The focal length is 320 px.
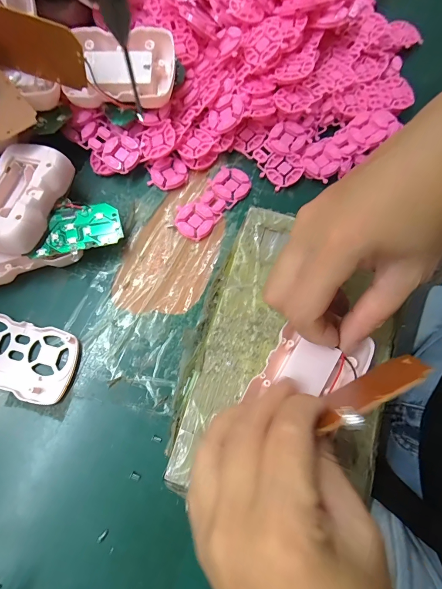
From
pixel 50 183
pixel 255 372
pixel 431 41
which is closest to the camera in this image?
pixel 255 372

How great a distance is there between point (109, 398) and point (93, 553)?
0.322 ft

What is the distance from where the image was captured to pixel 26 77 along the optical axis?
253 millimetres

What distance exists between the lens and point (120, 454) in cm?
19.9

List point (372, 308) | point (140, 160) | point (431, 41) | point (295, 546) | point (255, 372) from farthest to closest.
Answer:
point (431, 41), point (140, 160), point (255, 372), point (372, 308), point (295, 546)

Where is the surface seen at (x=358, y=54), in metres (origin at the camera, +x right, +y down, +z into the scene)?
(0.119, -0.206, 0.327)

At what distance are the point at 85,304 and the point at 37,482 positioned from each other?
5.12 inches

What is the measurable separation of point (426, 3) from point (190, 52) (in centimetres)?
28.0

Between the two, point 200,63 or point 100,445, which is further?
point 200,63

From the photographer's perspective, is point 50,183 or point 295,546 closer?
point 295,546

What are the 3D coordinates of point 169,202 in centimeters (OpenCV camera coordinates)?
(-4.6, -7.3, 28.3)

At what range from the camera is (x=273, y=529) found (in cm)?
9.7

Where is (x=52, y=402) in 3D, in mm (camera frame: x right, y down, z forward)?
(-120, 79, 208)

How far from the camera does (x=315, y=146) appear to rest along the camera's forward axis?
0.299 meters

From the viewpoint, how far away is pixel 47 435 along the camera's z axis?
0.201 meters

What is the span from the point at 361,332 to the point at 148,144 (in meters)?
0.227

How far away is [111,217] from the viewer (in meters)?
0.252

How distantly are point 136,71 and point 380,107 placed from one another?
0.208m

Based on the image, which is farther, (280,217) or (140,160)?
(140,160)

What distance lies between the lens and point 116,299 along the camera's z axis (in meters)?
0.245

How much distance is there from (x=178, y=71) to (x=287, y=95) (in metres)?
0.093

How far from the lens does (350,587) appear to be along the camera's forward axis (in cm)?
9.1

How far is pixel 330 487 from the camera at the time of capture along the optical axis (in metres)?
0.128
